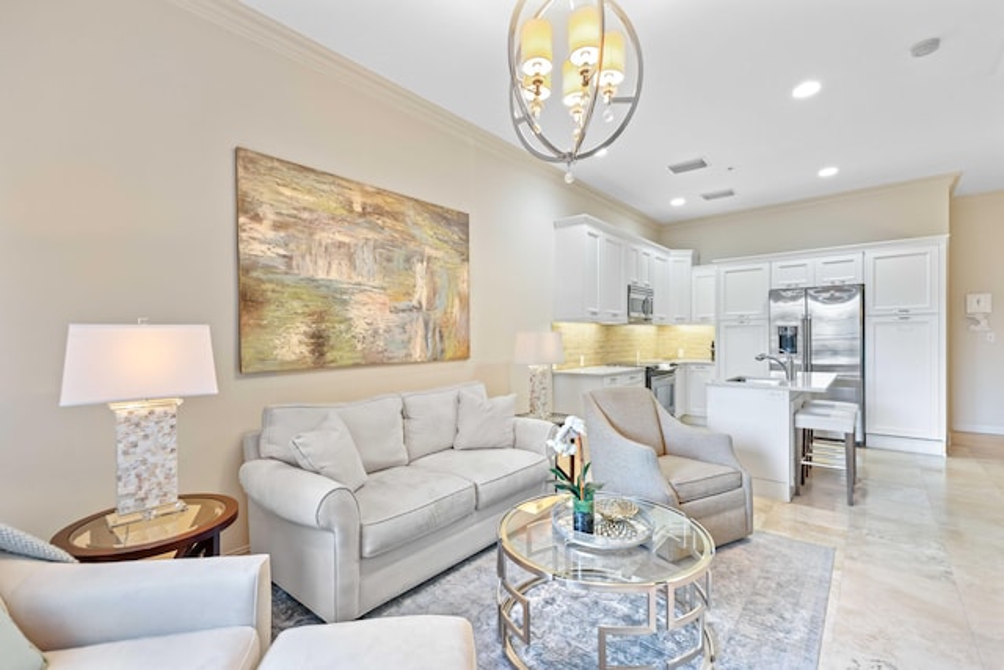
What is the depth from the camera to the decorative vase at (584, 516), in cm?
188.2
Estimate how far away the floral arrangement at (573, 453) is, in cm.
194.8
